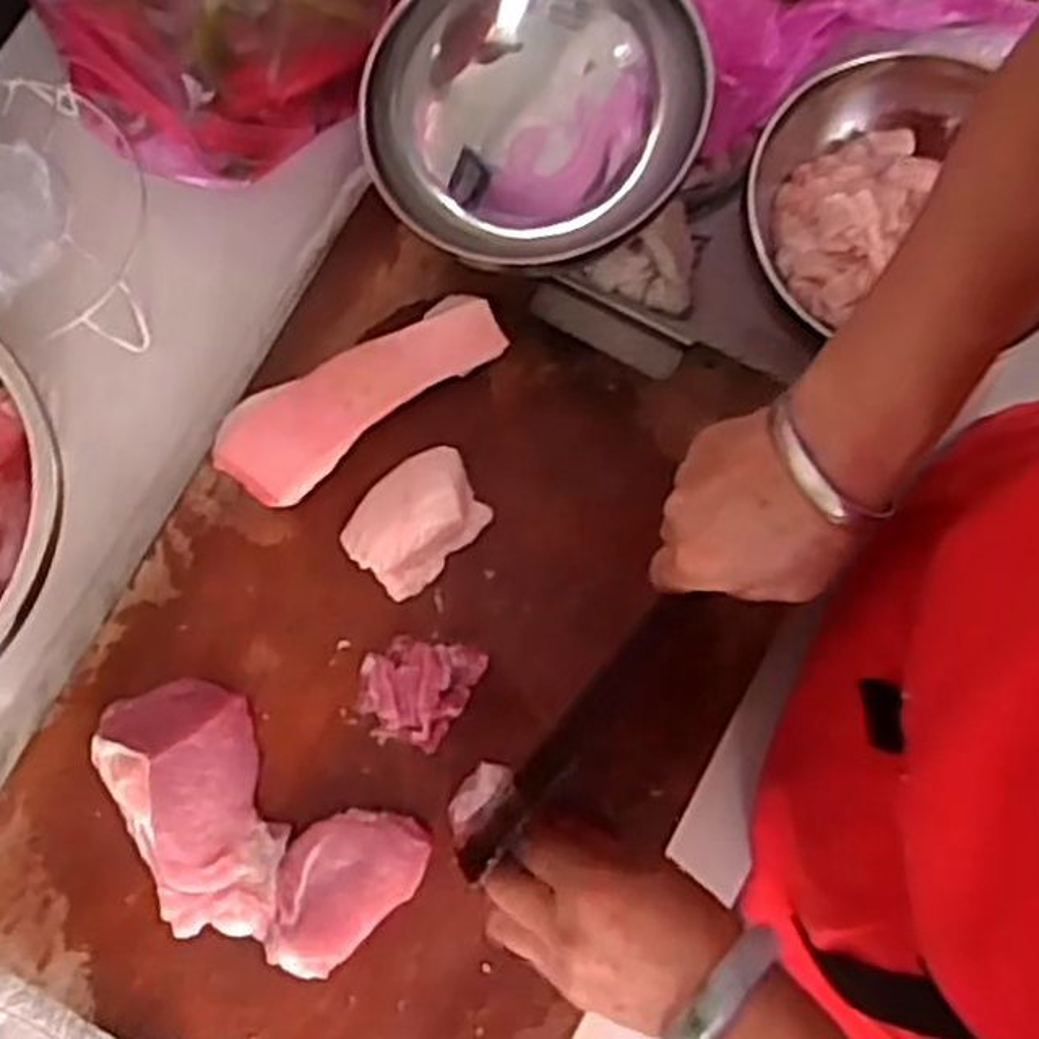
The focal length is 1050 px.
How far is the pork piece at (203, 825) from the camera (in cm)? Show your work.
Endpoints: (173, 681), (260, 940)
Physical span ≈ 13.0 cm
Apparent span = sqrt((260 - 173)^2 + (940 - 681)^2) = 273 px
Depth = focal length * physical span / apparent span = 1050 * 13.0 / 273 = 50.0 cm
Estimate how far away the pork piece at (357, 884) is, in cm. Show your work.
Endpoints: (266, 960), (413, 818)
Physical span ≈ 9.7 cm
Apparent span = sqrt((413 - 266)^2 + (960 - 818)^2) = 204 px
Depth = focal length * physical span / apparent span = 1050 * 9.7 / 204 = 49.9 cm
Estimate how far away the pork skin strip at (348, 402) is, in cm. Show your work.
Endpoints: (235, 481), (487, 300)
Physical span ≈ 16.1 cm
Apparent span = sqrt((487 - 235)^2 + (481 - 300)^2) = 310 px
Depth = focal length * physical span / apparent span = 1050 * 16.1 / 310 = 54.5 cm
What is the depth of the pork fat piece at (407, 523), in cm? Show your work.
Endpoints: (352, 561), (460, 453)
Physical span ≈ 7.8 cm
Apparent span = sqrt((460 - 352)^2 + (561 - 453)^2) = 153 px
Depth = focal length * physical span / apparent span = 1050 * 7.8 / 153 = 53.5 cm
